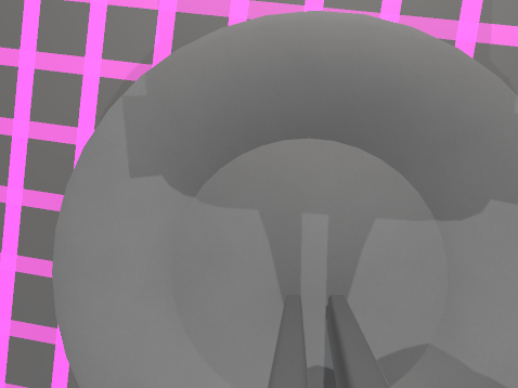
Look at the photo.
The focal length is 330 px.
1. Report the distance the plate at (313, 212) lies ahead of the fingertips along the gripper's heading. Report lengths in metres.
0.014 m
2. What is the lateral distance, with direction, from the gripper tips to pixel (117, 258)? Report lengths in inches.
2.6 in to the left
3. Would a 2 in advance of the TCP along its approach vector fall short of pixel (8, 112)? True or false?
False
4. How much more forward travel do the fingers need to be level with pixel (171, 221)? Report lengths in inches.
0.6 in
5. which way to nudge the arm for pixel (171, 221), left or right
Left
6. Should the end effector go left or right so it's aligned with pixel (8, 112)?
Left
